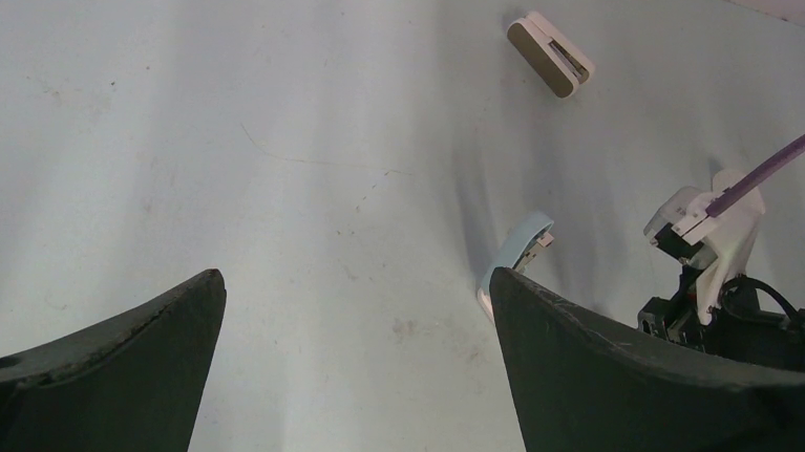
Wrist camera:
(1) Looking at the image, is the stapler near (563,66) situated on the gripper's left or right?
Solution: Right
(2) how much further does the gripper need to advance to be level with the stapler near (563,66)
Solution: 36.3 cm
